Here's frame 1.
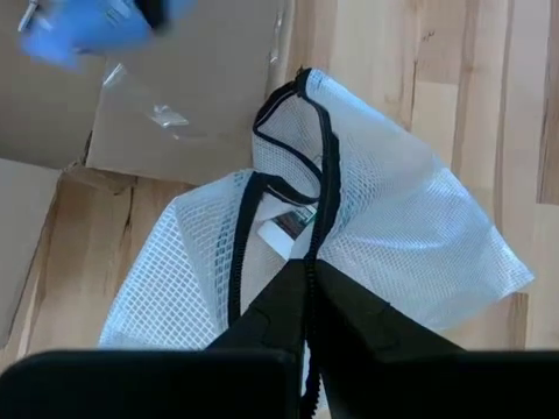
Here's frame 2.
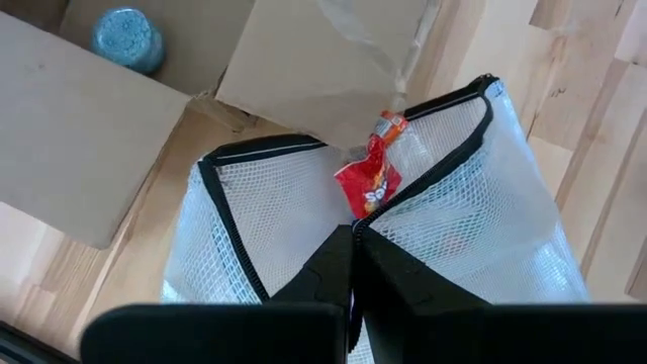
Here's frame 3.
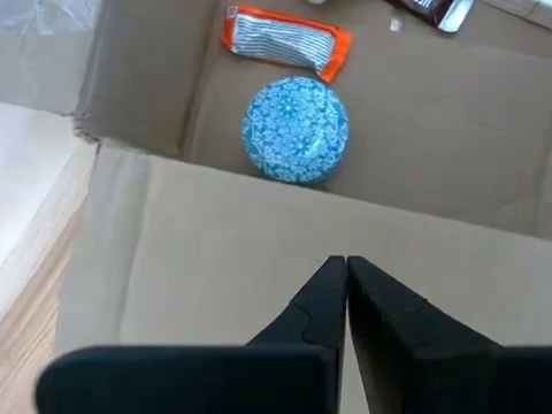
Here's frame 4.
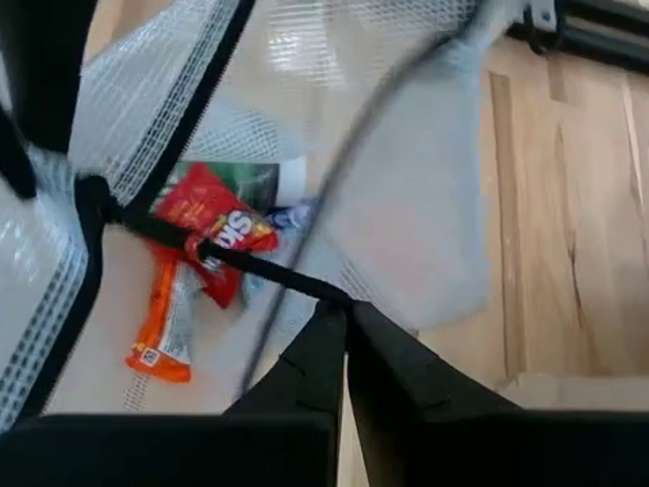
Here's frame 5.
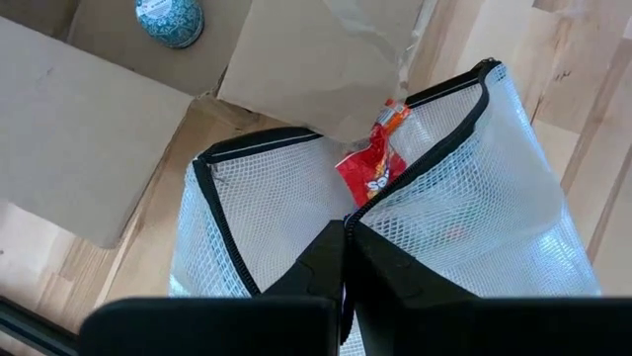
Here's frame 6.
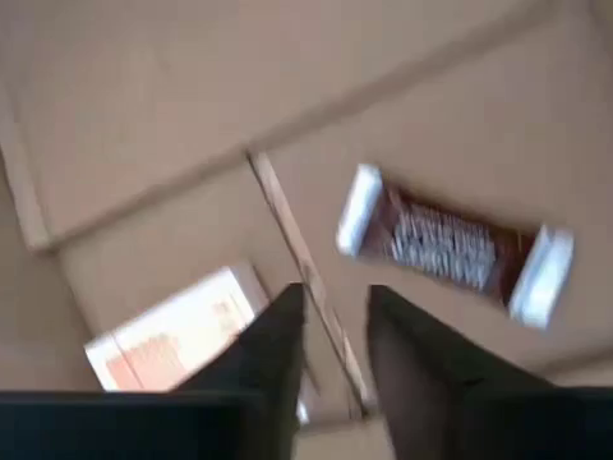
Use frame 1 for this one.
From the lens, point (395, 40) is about 393 millimetres away.
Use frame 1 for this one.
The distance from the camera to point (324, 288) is 85 millimetres.
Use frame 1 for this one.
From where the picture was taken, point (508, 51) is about 392 millimetres away.
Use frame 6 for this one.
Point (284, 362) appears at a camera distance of 65 millimetres.
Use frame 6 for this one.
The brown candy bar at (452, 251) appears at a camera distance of 160 millimetres.
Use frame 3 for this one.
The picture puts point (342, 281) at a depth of 84 millimetres.
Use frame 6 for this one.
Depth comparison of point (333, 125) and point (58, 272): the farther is point (58, 272).
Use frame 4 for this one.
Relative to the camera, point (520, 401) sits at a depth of 320 millimetres.
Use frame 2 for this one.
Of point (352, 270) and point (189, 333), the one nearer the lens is point (189, 333).
